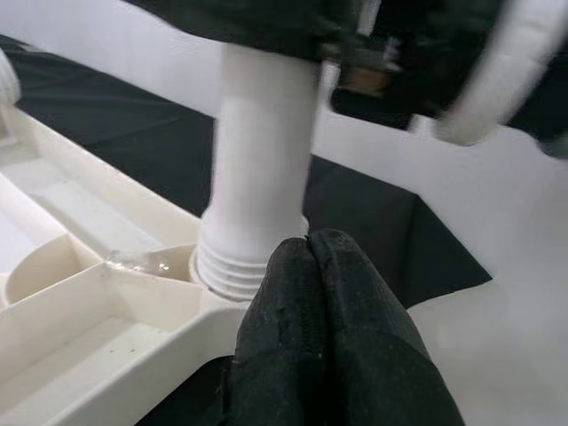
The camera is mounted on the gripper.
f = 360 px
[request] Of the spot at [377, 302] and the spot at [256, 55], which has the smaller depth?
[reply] spot at [377, 302]
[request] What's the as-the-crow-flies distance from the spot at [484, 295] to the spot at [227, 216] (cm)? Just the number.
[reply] 30.9
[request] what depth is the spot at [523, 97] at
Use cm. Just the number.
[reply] 8.7
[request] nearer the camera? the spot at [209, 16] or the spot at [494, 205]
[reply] spot at [209, 16]
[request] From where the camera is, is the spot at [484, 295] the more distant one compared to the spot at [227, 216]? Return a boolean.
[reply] true
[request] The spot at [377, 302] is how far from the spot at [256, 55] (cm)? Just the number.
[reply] 8.8
